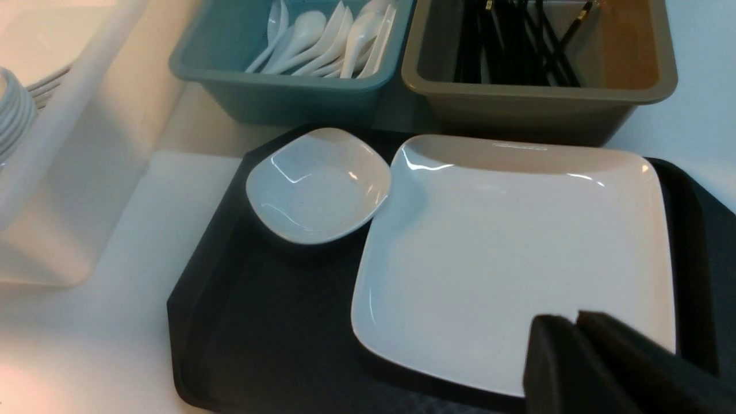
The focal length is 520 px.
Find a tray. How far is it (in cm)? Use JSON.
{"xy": [269, 357], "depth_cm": 42.1}
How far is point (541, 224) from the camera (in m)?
0.461
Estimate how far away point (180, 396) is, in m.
0.405
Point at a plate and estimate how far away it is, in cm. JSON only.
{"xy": [517, 234], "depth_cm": 45.8}
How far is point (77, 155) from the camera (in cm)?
44.6
